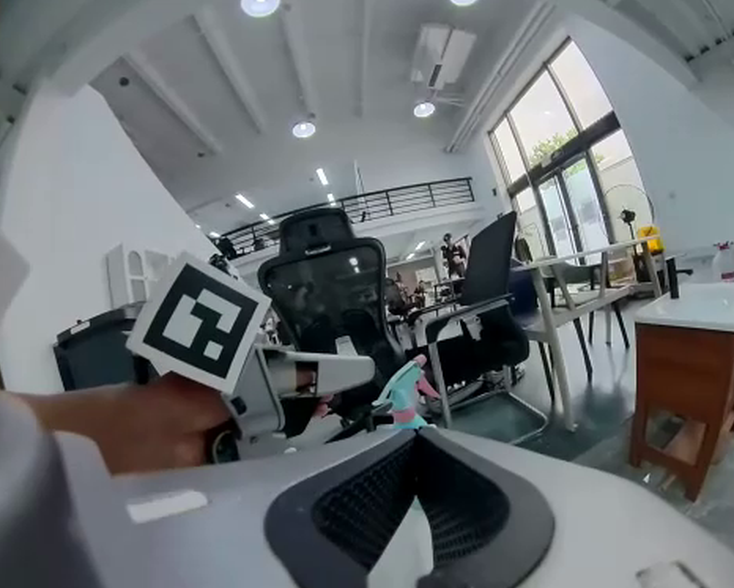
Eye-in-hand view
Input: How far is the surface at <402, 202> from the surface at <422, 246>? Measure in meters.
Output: 1.265 m
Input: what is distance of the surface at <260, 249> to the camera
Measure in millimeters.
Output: 6051 mm
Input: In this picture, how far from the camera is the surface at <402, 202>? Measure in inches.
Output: 231.9 in
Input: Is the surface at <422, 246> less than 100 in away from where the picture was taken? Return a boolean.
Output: false
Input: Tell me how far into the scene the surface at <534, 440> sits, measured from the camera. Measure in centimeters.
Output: 71.4 cm
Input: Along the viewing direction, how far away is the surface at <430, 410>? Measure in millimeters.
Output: 1211 mm
